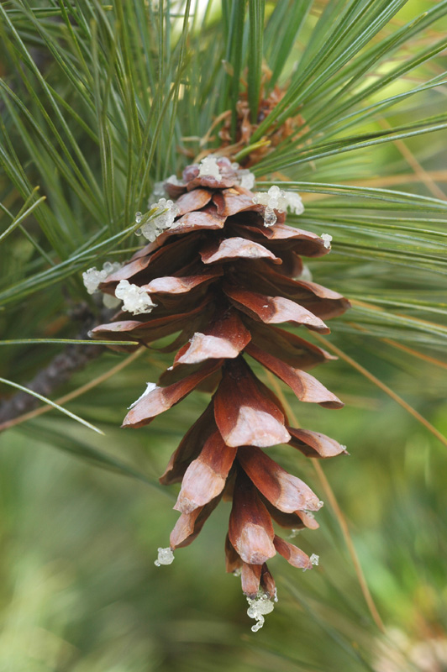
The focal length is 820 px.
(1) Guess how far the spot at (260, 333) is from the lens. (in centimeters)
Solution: Somewhere near 22cm.
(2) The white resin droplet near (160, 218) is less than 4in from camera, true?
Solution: No
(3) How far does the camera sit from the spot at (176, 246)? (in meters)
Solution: That's 0.21m.
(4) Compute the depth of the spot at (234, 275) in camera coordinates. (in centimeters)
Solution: 22cm, roughly.
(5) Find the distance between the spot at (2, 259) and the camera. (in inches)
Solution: 12in or so.
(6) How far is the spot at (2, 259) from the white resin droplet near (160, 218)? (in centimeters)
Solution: approx 12cm
